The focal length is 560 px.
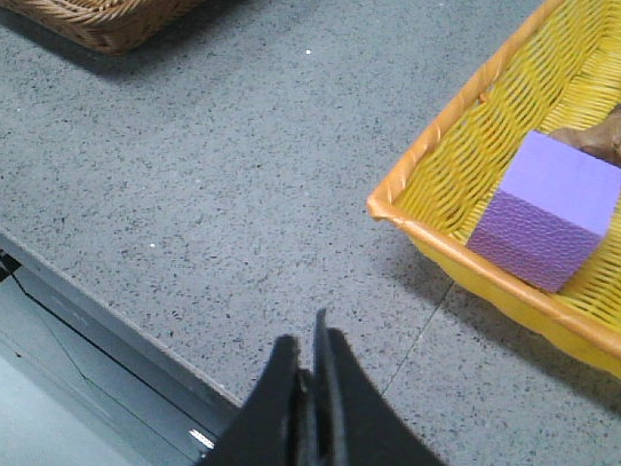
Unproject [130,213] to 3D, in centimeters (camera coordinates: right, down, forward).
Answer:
(-12.5, -1.4, 39.0)

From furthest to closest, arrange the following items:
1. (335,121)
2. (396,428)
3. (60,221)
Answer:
(335,121) → (60,221) → (396,428)

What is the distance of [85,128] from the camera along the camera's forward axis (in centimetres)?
43.9

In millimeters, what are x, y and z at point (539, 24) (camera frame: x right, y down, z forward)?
(175, -160, 435)

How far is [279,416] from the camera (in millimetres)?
82

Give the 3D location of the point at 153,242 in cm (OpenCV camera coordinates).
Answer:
(-10.5, 0.6, 37.6)

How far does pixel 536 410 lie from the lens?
1.045 feet

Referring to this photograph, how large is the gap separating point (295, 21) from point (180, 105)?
0.514 ft

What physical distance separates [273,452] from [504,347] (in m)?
0.295

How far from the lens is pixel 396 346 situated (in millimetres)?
338

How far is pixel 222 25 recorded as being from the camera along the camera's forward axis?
52.5 cm

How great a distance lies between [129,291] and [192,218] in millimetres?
67

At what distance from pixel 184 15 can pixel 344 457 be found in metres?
0.528

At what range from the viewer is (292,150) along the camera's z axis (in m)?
0.434

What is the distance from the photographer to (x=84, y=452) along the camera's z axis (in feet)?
3.458

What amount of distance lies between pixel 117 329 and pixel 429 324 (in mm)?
194

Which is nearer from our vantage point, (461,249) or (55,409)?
(461,249)

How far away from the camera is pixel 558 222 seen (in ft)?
1.010

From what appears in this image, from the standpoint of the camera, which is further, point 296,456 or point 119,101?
point 119,101

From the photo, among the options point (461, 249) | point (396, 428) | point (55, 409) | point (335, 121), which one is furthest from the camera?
point (55, 409)

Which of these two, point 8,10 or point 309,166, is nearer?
point 309,166

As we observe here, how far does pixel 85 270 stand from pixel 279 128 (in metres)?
0.183

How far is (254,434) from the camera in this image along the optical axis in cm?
7.8
